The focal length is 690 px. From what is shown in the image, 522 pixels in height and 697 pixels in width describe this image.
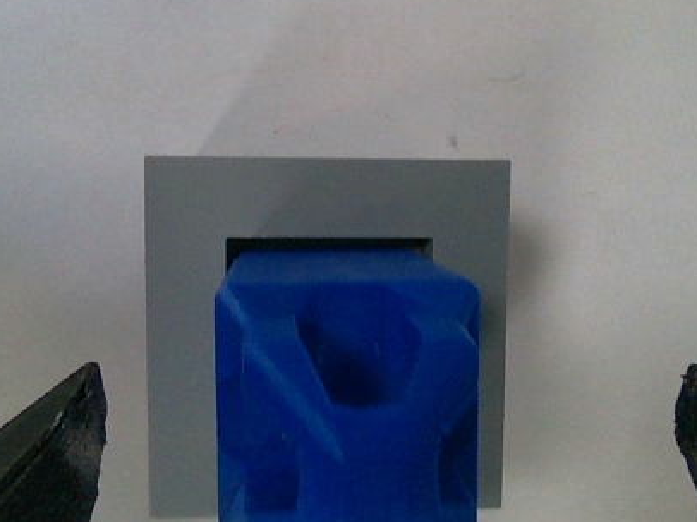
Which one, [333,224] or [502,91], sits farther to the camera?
[502,91]

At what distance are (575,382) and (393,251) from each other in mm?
135

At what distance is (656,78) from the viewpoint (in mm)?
258

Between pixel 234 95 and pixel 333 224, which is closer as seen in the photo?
pixel 333 224

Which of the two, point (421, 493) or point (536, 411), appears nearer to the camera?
point (421, 493)

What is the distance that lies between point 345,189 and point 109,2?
13.1 centimetres

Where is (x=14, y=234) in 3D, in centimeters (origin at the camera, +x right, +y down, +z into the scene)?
(-11.8, -0.9, 23.5)

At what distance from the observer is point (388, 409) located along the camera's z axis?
0.09 metres

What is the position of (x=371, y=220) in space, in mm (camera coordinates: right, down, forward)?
(5, -10, 164)

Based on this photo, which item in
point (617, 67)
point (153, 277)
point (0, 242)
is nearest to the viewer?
point (153, 277)

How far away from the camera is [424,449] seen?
0.09m

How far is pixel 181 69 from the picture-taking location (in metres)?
0.24

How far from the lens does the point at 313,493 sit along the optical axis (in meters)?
0.09

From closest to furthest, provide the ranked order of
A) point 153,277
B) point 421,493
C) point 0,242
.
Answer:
point 421,493 < point 153,277 < point 0,242

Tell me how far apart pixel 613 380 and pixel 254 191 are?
0.565 feet

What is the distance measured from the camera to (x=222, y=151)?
9.47 inches

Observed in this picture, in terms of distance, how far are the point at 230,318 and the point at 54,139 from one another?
6.25 inches

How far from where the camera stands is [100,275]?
24.0cm

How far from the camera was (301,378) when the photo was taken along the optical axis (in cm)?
9.6

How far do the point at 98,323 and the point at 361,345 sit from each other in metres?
0.15

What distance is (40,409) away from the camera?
0.280 ft

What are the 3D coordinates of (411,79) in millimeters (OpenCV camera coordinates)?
(23, -66, 246)

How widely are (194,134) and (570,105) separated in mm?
139
